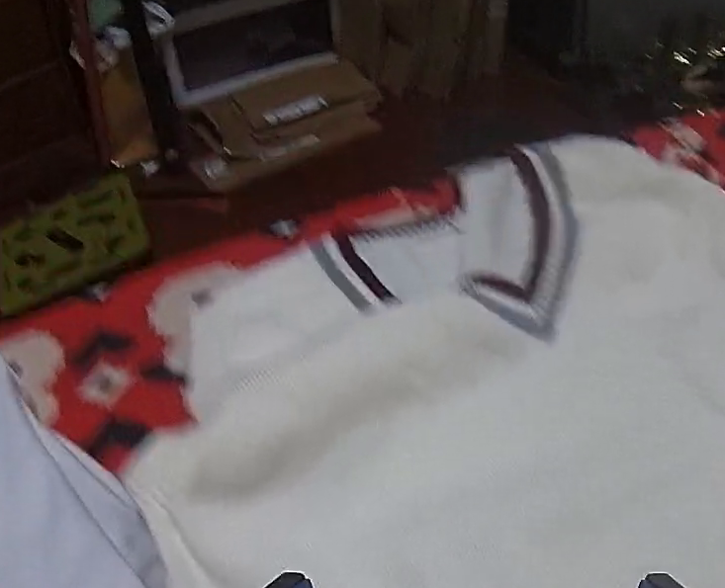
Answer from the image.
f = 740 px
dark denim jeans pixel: can't see any dark denim jeans
green mat pixel: x=74, y=243
